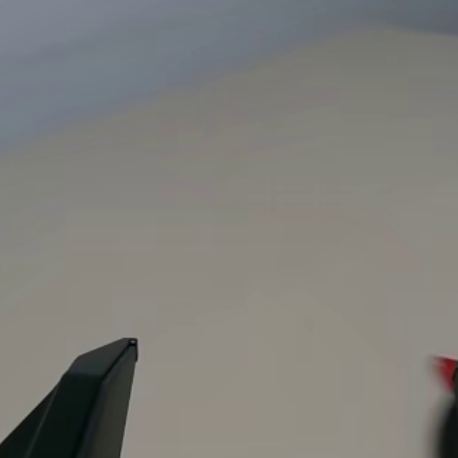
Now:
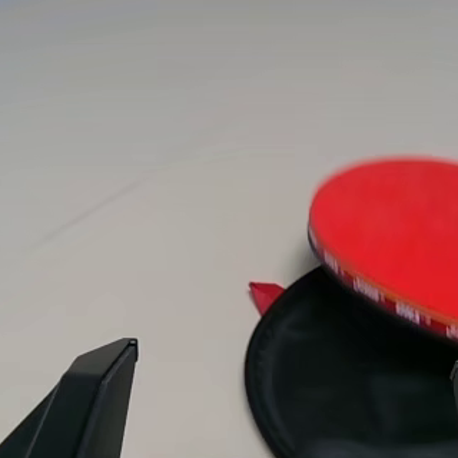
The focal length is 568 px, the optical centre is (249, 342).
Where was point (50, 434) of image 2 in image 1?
on the gripper
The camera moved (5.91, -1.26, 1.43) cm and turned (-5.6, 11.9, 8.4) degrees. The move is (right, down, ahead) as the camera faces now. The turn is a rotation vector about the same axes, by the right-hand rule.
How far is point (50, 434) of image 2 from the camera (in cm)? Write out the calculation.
Same point in image 1: it moves with the camera, so can't triangulate
Estimated depth ≈ 8.7 cm
